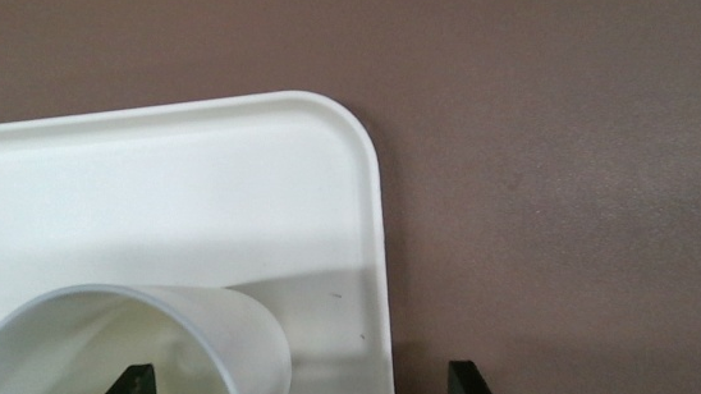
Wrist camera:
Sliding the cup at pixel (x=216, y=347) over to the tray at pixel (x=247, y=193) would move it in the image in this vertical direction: up.
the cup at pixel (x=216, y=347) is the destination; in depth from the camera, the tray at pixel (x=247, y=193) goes closer
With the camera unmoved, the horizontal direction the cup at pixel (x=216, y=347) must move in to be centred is right.
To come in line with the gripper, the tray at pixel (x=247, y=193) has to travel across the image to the right.
